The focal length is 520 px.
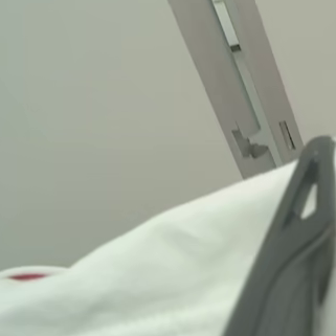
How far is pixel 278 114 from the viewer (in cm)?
54.0

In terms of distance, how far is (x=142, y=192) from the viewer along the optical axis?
660 millimetres

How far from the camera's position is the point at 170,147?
24.01 inches

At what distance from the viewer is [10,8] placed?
0.588 meters

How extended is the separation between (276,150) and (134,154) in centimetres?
16.8

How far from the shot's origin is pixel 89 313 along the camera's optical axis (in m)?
0.135

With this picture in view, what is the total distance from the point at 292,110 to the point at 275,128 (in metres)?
0.031

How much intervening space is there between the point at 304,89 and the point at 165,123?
0.535ft

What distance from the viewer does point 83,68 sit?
0.597m

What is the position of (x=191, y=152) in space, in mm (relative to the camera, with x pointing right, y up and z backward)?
(27, 17, -604)

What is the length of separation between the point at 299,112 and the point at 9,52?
0.323 m

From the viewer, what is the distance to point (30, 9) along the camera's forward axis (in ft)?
1.902

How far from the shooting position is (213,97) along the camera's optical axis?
0.560 meters

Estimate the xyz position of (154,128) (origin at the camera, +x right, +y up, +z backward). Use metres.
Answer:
(-0.013, 0.044, -0.604)

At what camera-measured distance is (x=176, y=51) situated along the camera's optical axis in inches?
21.42

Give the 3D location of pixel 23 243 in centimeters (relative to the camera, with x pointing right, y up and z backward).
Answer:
(-18.1, -9.6, -77.7)

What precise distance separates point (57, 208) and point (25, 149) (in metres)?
0.088
